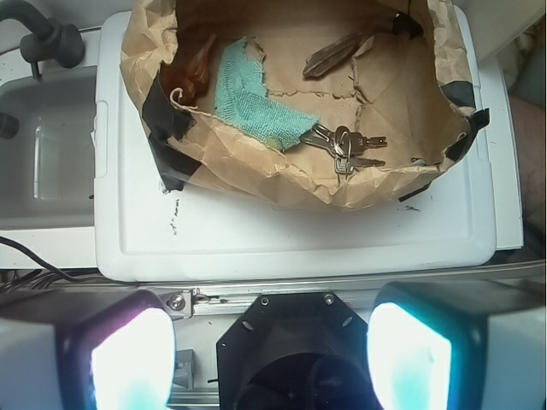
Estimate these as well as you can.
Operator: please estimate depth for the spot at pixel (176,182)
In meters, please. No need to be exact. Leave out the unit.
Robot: 0.28
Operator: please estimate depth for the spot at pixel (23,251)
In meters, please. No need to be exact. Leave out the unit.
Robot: 0.28
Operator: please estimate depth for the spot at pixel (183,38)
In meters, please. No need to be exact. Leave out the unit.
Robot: 0.29
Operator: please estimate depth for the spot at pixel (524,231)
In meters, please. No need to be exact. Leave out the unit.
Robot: 0.28
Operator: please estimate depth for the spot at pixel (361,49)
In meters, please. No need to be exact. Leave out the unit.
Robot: 0.28
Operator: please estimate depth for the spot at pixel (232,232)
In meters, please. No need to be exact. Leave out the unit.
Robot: 0.28
